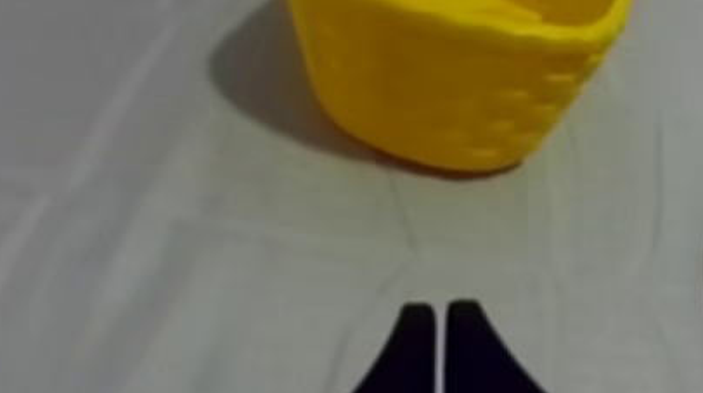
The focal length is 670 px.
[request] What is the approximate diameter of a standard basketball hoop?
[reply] Approximately 46 centimetres (18 inches).
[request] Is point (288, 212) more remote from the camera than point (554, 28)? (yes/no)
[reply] Yes.
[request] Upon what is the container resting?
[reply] The container is resting on a pale, creased cloth.
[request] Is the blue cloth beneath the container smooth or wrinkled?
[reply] The cloth is whitish-grey, not blue, and wrinkled.
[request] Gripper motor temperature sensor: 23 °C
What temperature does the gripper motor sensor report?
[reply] The gripper motor sensor reports a temperature of 23 °C.
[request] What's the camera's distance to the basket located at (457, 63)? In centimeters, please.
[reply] 30.8 centimeters.
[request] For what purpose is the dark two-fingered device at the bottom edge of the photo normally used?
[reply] It is normally used for grasping and holding objects.
